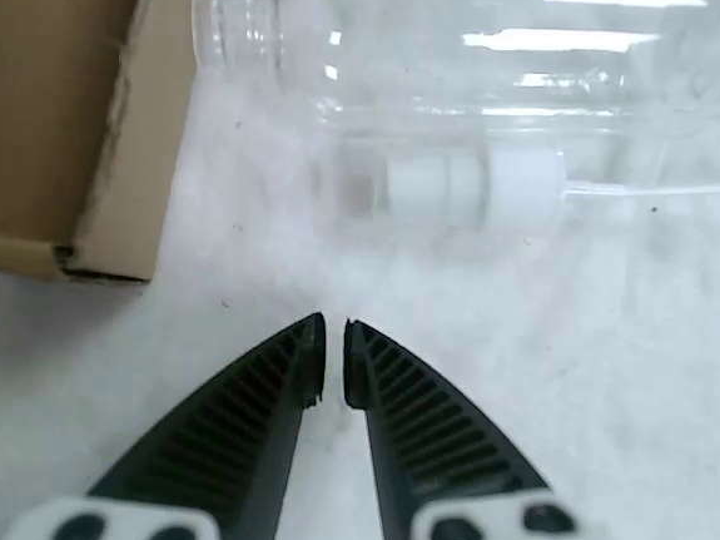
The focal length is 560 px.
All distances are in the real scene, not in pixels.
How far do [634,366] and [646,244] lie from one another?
3.2cm

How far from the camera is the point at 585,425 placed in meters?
0.146

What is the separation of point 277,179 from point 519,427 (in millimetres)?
89

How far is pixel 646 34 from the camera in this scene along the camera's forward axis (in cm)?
15.4

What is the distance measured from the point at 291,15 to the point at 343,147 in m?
0.036

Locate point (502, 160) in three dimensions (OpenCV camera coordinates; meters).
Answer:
(0.032, -0.024, 0.126)

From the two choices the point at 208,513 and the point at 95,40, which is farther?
the point at 95,40

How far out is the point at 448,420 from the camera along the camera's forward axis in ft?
0.326

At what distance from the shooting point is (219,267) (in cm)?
14.1

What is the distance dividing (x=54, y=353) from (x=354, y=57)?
0.341ft

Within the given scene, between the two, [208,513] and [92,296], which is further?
[92,296]

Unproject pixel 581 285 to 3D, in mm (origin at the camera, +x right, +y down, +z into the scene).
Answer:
(58, 4, 149)

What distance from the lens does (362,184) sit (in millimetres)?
145

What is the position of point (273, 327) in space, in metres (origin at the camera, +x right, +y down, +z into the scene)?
(-0.022, 0.014, 0.141)

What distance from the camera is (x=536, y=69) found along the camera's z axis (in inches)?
5.93

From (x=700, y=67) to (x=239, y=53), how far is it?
0.124 m

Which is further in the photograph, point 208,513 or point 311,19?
point 311,19

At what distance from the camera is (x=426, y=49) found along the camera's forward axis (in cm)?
14.8

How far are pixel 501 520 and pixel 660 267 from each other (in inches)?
4.05

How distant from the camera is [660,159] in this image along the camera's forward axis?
15.2cm

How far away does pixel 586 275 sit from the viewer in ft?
0.489
